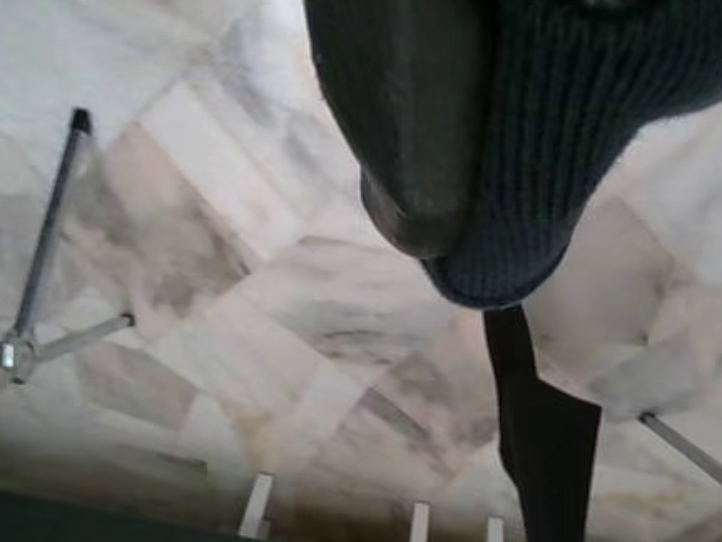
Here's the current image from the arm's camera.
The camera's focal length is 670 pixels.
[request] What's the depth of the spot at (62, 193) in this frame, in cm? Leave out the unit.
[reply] 97
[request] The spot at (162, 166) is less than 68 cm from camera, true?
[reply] No
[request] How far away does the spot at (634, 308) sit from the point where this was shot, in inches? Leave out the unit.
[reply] 42
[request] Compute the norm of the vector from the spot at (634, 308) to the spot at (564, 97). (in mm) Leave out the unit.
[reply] 1051
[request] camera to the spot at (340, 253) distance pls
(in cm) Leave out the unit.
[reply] 109
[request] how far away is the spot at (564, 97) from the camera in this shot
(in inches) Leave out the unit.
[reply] 4
